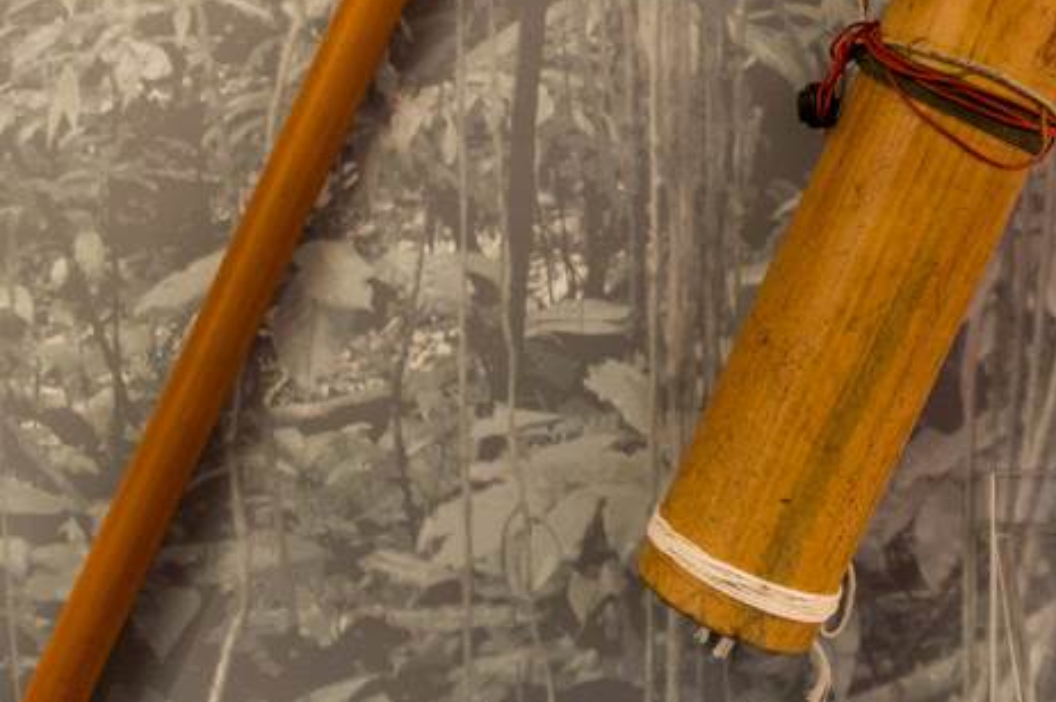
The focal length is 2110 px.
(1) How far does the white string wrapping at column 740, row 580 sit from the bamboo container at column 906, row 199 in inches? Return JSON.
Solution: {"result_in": 6.1}
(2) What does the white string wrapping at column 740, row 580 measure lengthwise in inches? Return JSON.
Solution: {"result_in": 2.9}
